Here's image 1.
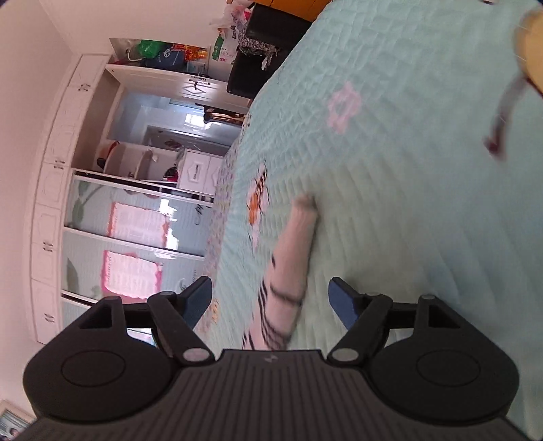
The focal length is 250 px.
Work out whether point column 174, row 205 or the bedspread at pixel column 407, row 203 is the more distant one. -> point column 174, row 205
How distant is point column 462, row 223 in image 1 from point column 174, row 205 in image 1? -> 2.38 meters
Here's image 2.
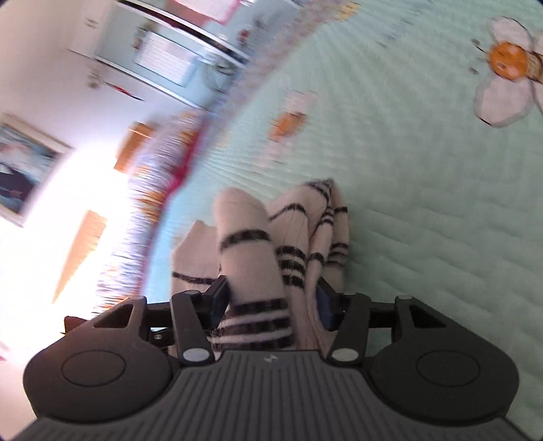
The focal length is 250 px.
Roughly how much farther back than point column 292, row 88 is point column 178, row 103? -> 1.84 meters
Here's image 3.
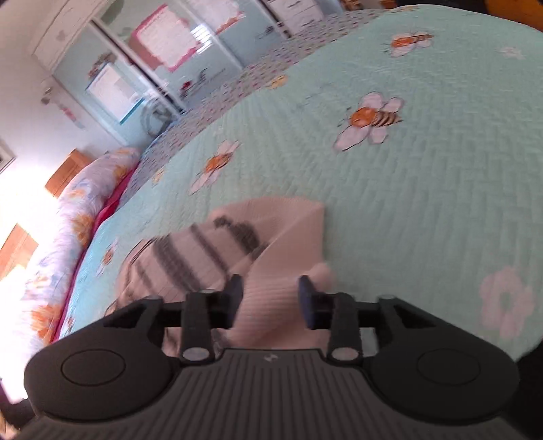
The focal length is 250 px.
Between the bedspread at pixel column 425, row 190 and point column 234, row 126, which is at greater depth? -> point column 234, row 126
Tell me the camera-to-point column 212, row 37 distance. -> 1.79 meters
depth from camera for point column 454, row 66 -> 0.28 meters
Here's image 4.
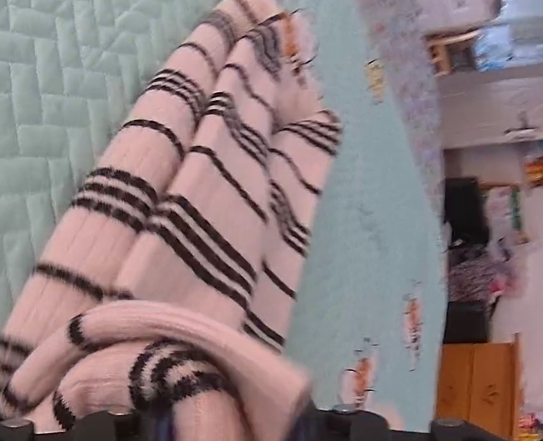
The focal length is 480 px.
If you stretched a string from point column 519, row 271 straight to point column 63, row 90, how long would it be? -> 2.36 meters
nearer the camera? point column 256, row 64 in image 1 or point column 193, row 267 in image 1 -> point column 256, row 64 in image 1
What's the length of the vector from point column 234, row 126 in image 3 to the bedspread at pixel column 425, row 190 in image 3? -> 0.59 meters
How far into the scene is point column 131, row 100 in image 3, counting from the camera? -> 2.02 meters
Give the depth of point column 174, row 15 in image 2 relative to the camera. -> 1.56 meters
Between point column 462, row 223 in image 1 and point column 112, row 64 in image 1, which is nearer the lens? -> point column 462, row 223 in image 1
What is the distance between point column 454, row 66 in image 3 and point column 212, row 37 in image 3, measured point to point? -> 2.22 meters
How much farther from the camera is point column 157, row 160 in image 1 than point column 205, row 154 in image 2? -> 1.44 meters
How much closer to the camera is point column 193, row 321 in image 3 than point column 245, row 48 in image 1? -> 1.09 meters
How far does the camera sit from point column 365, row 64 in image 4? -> 0.77 meters
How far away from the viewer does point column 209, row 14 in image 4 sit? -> 0.35 meters
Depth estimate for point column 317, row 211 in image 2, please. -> 0.17 meters
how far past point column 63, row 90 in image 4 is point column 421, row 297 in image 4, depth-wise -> 0.70 meters
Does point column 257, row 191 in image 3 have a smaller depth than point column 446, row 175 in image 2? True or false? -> false
